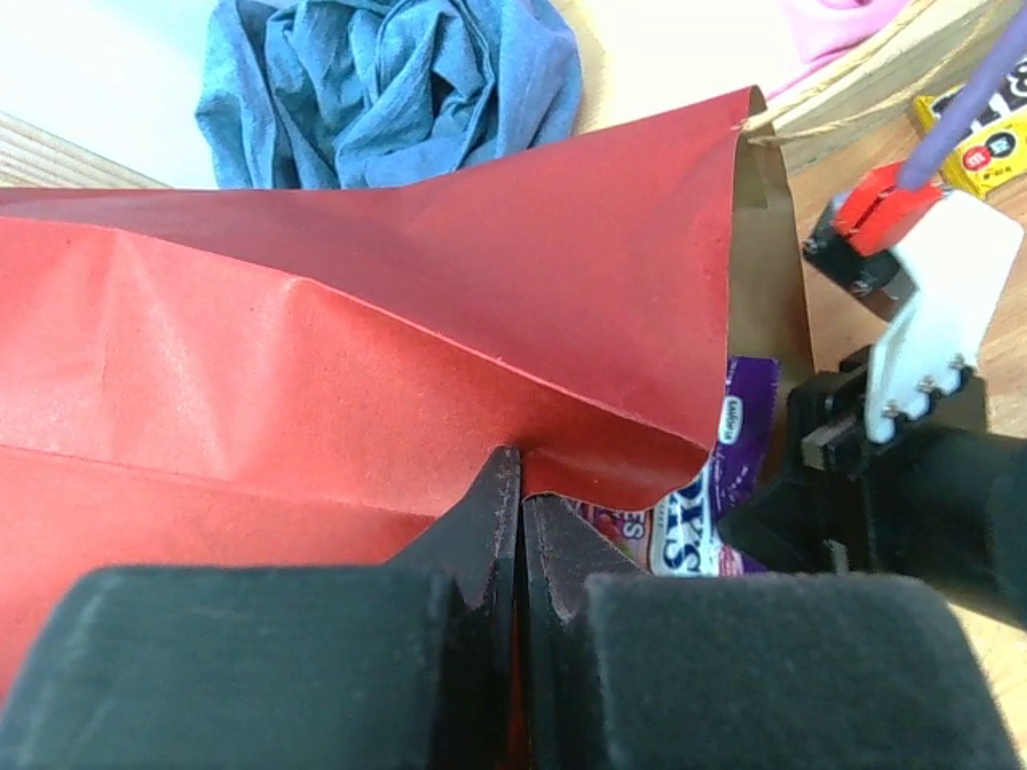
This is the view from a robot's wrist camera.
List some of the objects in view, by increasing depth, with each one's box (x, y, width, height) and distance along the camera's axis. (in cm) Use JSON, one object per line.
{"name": "yellow snack package", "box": [913, 58, 114, 141], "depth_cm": 28.8}
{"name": "purple snack package", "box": [578, 356, 202, 220], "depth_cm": 30.7}
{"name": "blue denim cloth", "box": [197, 0, 386, 188], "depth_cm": 41.5}

